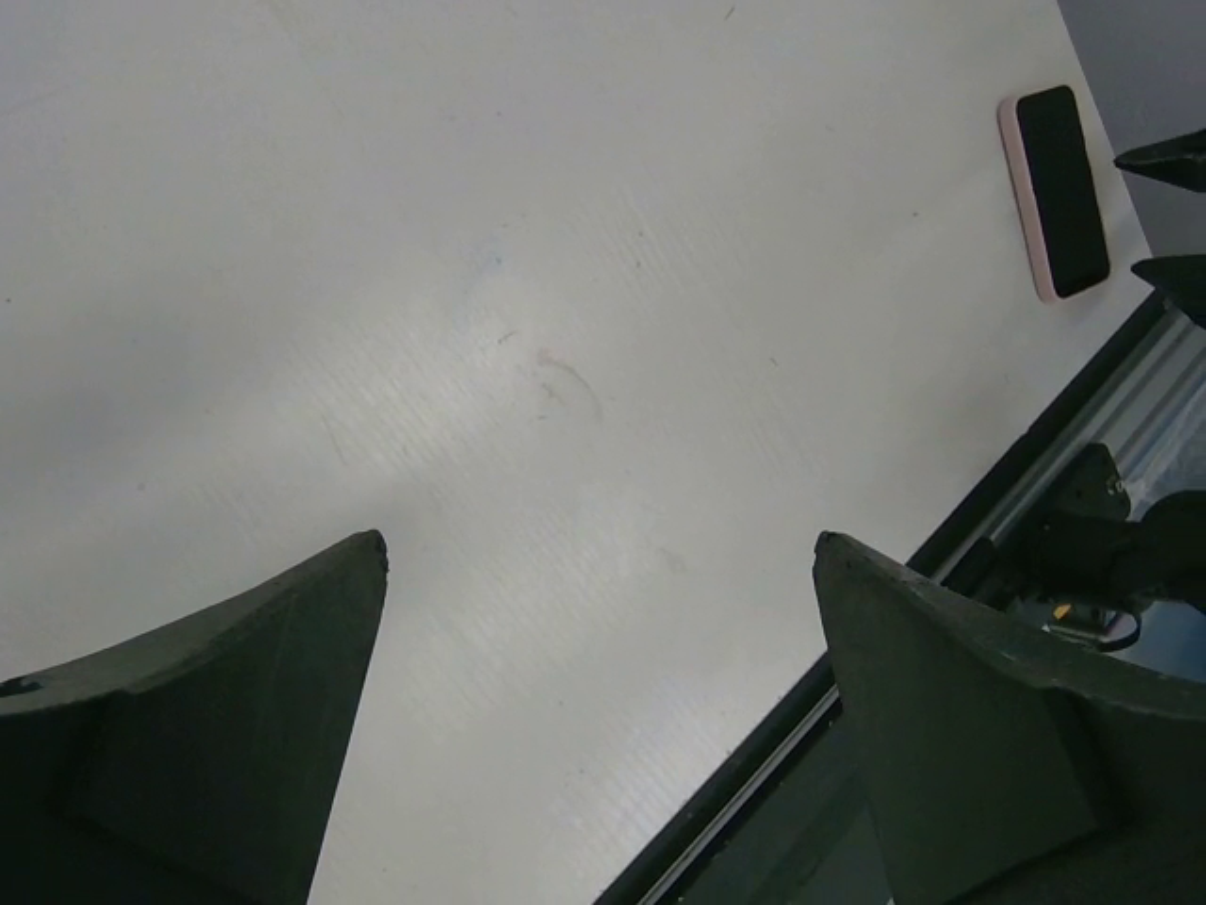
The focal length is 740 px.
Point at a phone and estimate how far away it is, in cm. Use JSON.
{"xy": [1041, 123], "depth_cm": 52.0}
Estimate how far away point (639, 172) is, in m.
0.393
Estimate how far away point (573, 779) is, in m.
0.385
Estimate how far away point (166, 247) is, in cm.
29.9
